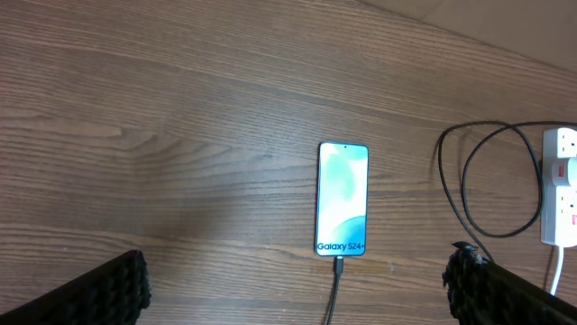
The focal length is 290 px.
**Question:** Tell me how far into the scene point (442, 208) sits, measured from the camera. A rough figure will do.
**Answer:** 47 cm, roughly.

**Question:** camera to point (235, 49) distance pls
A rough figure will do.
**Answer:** Roughly 39 cm.

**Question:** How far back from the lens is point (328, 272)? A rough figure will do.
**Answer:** It's about 41 cm away.

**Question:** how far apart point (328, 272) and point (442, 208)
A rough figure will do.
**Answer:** 21 cm

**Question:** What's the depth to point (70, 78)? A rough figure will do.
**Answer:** It's 34 cm away.

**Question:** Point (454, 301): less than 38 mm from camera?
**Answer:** No

